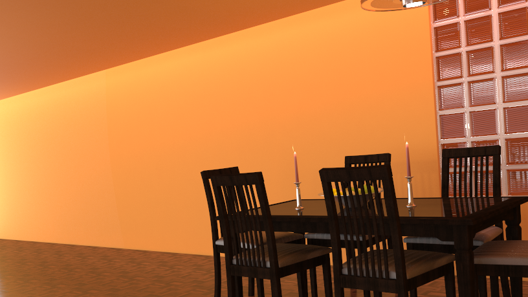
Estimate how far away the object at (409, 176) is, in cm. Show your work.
Edge pixels: (408, 143), (409, 215)
Physical size: about 32.1 cm
Size in the image = sqrt((409 - 408)^2 + (215 - 143)^2) = 72 px
Focal length: about 570 px
Distance = focal length * physical size / size in the image = 570 * 32.1 / 72 = 254.1 cm
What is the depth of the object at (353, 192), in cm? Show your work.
Edge pixels: (318, 193), (381, 193)
Physical size: about 30.6 cm
Size in the image = 381 - 318 = 63 px
Distance = focal length * physical size / size in the image = 570 * 30.6 / 63 = 276.9 cm
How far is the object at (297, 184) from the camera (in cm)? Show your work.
Edge pixels: (296, 152), (299, 214)
Physical size: about 31.5 cm
Size in the image = sqrt((299 - 296)^2 + (214 - 152)^2) = 62 px
Distance = focal length * physical size / size in the image = 570 * 31.5 / 62 = 289.6 cm
